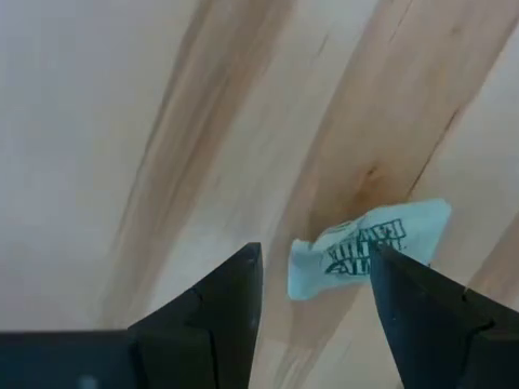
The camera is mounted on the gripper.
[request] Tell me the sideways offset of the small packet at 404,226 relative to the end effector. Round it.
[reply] right 1 inch
